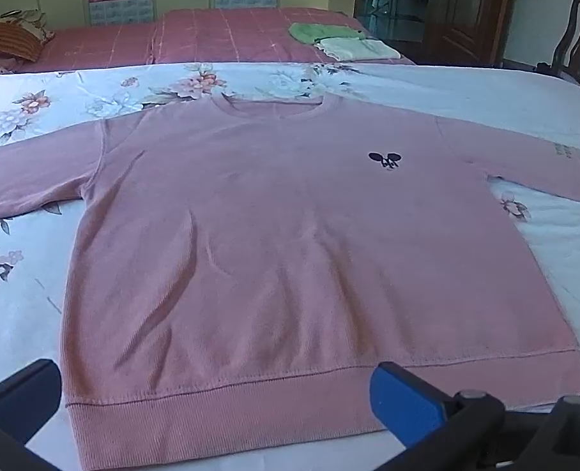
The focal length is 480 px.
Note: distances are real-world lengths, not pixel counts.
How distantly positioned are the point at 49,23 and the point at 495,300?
287.8 cm

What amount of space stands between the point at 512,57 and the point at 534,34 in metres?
0.285

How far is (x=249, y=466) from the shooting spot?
11.76 inches

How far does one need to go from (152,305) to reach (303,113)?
427 mm

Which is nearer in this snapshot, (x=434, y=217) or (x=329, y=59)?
(x=434, y=217)

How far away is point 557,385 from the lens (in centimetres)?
36.5

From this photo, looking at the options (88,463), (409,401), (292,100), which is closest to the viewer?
(409,401)

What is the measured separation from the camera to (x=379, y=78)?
34.01 inches

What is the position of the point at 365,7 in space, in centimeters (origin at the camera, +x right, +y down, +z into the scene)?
(78.7, -218.1, 417.7)

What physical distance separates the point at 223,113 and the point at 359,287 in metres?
0.377

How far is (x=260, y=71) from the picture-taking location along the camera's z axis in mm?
840

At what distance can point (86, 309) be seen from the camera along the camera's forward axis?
39.1 cm

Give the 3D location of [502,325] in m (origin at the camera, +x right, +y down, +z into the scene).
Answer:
(0.206, 0.082, 0.419)

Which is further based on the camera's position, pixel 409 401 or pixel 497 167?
pixel 497 167

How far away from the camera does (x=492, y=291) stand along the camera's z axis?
45.3cm

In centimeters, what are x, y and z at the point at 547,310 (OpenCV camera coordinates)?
(26.9, 7.3, 43.7)

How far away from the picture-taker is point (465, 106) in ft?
2.658

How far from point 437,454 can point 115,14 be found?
2.981 metres

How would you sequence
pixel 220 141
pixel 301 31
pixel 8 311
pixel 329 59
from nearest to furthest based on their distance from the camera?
pixel 8 311, pixel 220 141, pixel 329 59, pixel 301 31

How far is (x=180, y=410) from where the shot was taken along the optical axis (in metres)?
0.325

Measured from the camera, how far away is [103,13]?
2473 mm

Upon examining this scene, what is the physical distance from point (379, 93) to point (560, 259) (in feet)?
1.433

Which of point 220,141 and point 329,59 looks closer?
point 220,141
